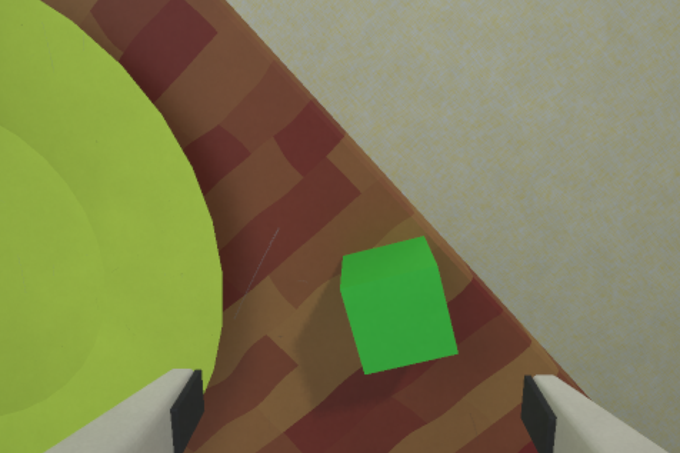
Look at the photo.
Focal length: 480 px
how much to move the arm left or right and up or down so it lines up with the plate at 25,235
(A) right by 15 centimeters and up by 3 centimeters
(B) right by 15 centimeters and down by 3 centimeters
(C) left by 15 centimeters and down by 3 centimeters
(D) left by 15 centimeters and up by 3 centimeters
D
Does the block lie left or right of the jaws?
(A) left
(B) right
B
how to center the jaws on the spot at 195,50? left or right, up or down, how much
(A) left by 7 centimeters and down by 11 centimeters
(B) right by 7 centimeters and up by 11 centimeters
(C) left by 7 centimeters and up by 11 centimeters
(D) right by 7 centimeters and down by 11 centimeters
C
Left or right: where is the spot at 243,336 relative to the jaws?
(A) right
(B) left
B
